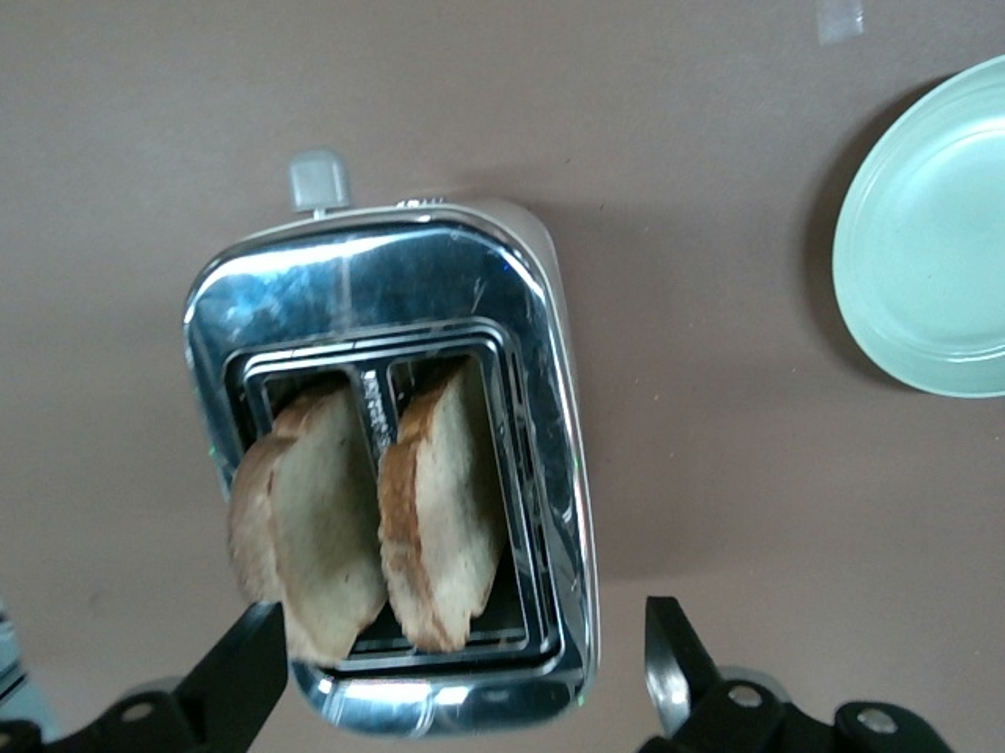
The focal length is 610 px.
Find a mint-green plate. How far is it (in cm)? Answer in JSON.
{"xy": [927, 236], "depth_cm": 37.1}
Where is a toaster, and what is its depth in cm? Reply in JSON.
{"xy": [542, 394], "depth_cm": 23.6}
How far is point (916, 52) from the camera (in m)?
0.348
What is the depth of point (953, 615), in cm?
46.2
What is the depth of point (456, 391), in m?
0.248
